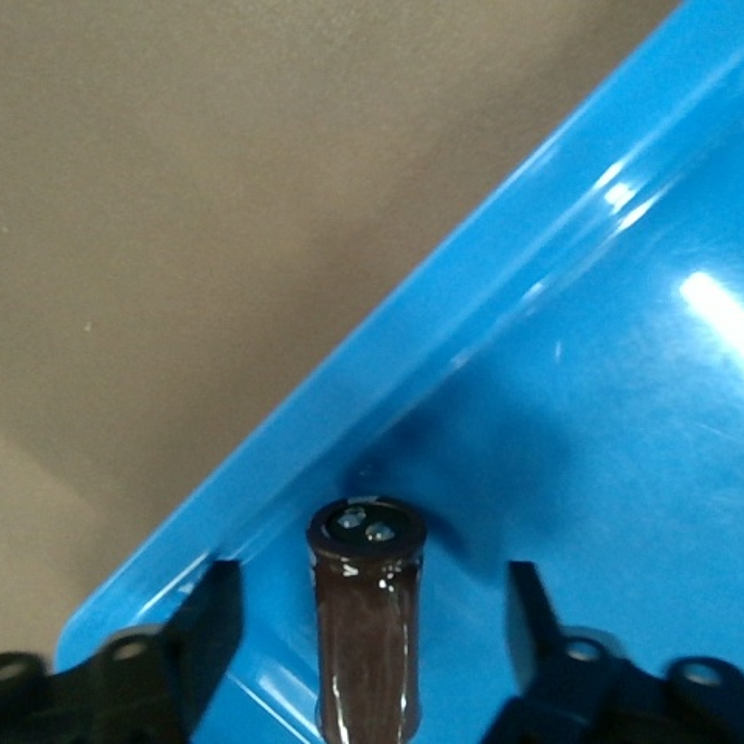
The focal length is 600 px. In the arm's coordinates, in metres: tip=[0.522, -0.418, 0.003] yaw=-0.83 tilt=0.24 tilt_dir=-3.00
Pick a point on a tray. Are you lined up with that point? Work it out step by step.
Tray: pixel (715, 324)
Spot straight below the gripper: (371, 605)
Offset right in the picture ≈ 0.080 m
Offset up in the picture ≈ 0.079 m
Picture right, in the arm's axes = (cos(yaw), sin(yaw)) = (cos(-0.83), sin(-0.83)) = (0.675, -0.738)
Picture up, in the arm's axes = (-sin(yaw), cos(yaw)) = (0.738, 0.675)
Move = offset right × picture right + offset up × picture up = 0.080 × (0.675, -0.738) + 0.079 × (0.738, 0.675) = (0.112, -0.006) m
Goal = tip + move = (0.522, -0.418) + (0.112, -0.006) = (0.634, -0.424) m
Length of the move = √(0.112² + (-0.006)²) = 0.112 m
Lined up (within 0.02 m)? 0.112 ≥ 0.02, so no
